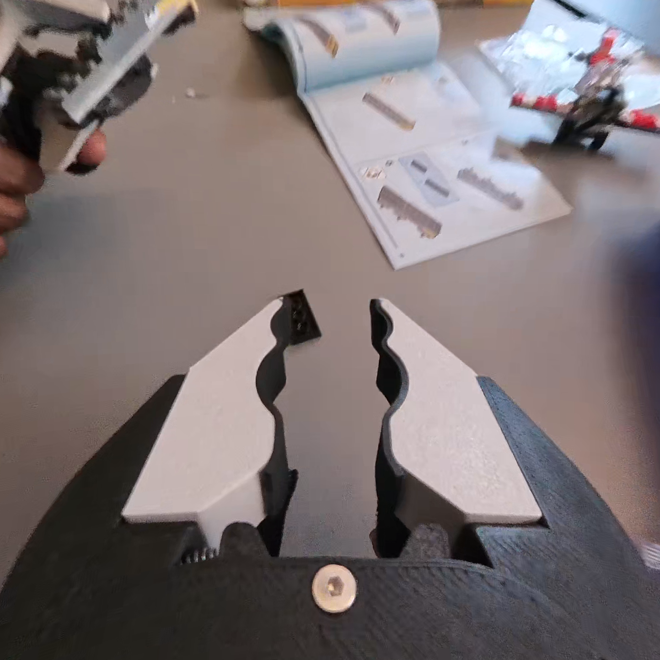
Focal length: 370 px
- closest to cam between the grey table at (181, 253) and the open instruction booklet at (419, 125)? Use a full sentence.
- The nearer to the camera, of the grey table at (181, 253) and the open instruction booklet at (419, 125), is the grey table.
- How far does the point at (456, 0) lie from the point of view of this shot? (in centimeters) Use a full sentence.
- The distance between the lens and the point at (456, 0) is 37.9 cm.
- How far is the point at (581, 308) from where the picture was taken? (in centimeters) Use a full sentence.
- Looking through the camera, the point at (581, 308) is about 20.7 cm away.
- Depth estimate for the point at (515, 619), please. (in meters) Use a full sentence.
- The z-distance from the camera to the point at (515, 619) is 0.047 m.
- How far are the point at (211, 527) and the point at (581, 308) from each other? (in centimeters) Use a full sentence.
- The vector from the point at (211, 527) to the point at (581, 308) has a length of 22.2 cm.
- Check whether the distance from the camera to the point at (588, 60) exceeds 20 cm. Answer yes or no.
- Yes.
